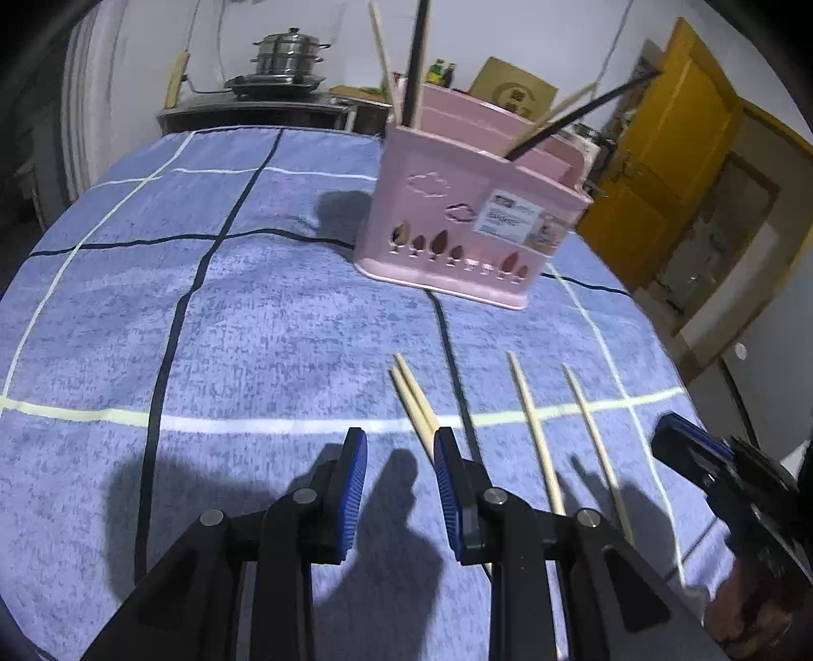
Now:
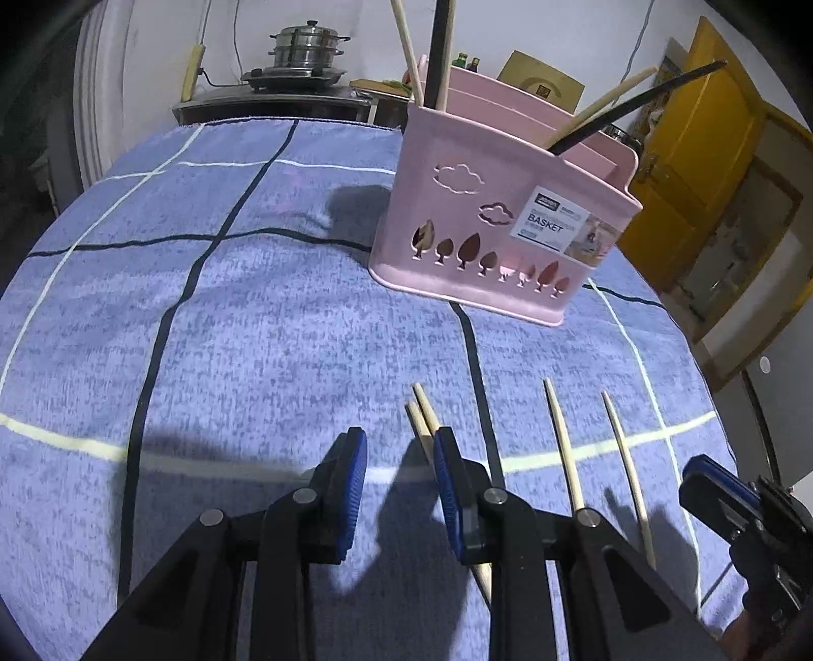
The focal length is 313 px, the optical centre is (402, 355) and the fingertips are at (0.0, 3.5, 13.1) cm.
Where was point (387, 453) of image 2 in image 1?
[374, 408]
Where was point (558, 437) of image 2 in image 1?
[522, 399]
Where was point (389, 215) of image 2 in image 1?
[370, 218]
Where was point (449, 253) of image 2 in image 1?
[422, 248]
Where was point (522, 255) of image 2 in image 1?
[484, 247]
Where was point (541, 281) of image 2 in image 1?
[503, 269]
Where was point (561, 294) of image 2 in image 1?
[522, 281]
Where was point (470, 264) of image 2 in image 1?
[440, 256]
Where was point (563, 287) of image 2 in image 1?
[523, 274]
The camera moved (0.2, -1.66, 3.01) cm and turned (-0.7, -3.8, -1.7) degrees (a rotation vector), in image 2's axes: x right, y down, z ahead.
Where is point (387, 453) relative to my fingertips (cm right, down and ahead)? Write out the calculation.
Match in image 1: (374, 408)
Lens distortion: small
Without the rotation = (374, 408) rotated by (0.7, 3.8, 1.7) degrees = (393, 403)
Disparity in y = 403 - 453 = -50 px
Pixels from centre = 403 - 355 = 48 px
Depth = (focal length * move down - pixels from centre * move ahead) / disparity = (313 * (-1.66) - 48 * 3.01) / (-50) = (-519.58 - 144.48) / (-50) = -664.06 / (-50) = 13.3 cm
Right of the camera = (x - centre x) * depth / focal length = (387 - 402) * 13.3 / 313 = -0.6 cm
Down from the camera = (y - centre y) * depth / focal length = (453 - 355) * 13.3 / 313 = 4.2 cm
Offset = (right, down, depth) - fingertips = (-0.6, 4.2, 13.3) - (0.0, 3.5, 13.1) = (-0.6, 0.7, 0.2) cm
Would the fingertips close on that exact spot? yes
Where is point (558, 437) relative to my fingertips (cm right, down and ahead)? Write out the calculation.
Match in image 1: (522, 399)
Lens distortion: too large to triangulate
Estimated depth: about 15.1 cm
Right of the camera: about 8.5 cm
Down from the camera: about 4.4 cm
Offset = (right, down, depth) - fingertips = (8.5, 4.4, 15.1) - (0.0, 3.5, 13.1) = (8.5, 0.9, 2.0) cm
Would the fingertips close on that exact spot? no
